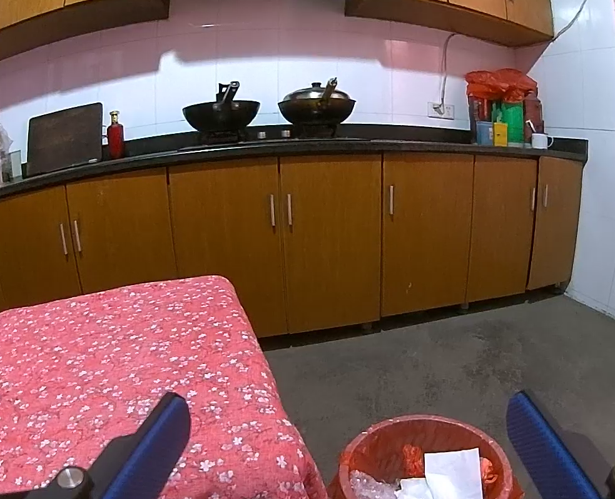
What's the range from the camera to point (604, 378), in cm? No need to be exact. Return JSON. -> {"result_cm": 101}
I want to know how far point (280, 301) is from the camera. (in cm) No need to be exact. Return JSON. -> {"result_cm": 140}
What's the straight distance from point (604, 378) over to point (568, 413), in cm? No need to be exact. Return JSON. -> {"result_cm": 30}
